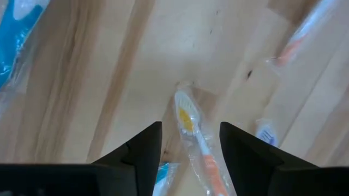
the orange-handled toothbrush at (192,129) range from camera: 15 centimetres
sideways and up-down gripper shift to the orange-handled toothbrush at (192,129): 0 centimetres right; 2 centimetres down
